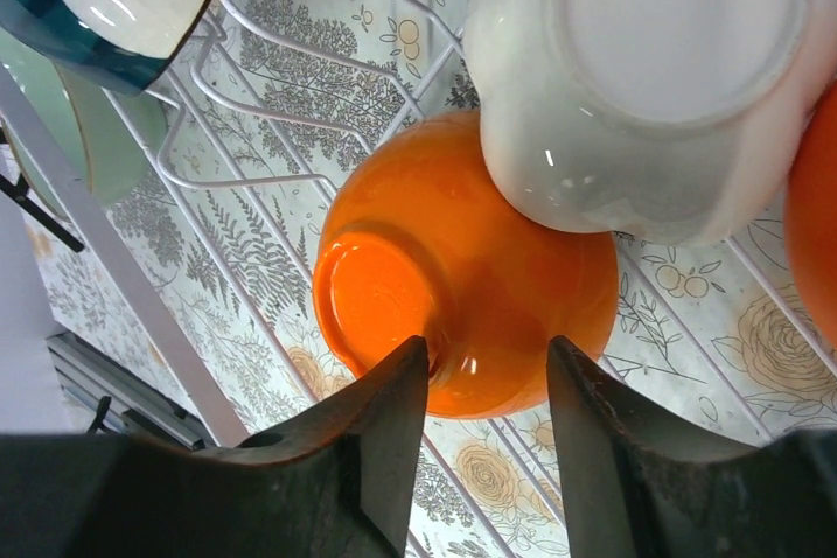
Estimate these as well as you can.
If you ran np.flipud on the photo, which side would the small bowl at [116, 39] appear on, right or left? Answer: left
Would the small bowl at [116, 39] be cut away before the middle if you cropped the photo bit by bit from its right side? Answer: no
